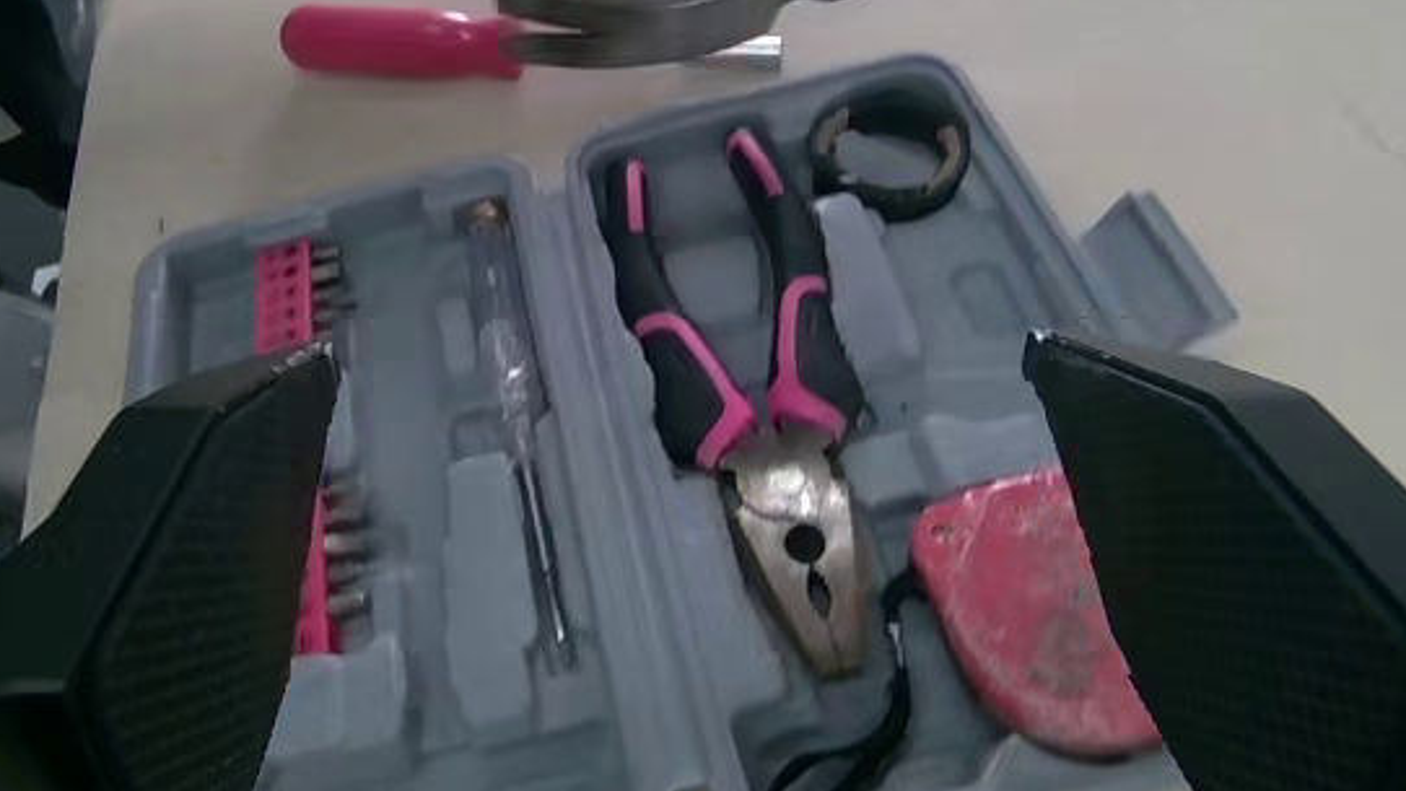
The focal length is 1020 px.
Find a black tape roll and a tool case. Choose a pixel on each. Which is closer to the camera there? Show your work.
Black tape roll: at (911, 115), depth ~ 29.2 cm
Tool case: at (439, 763), depth ~ 21.6 cm
Comparison: 21.6 < 29.2
Closer: tool case
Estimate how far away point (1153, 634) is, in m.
0.081
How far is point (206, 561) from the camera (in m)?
0.068
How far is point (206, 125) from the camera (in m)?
0.386
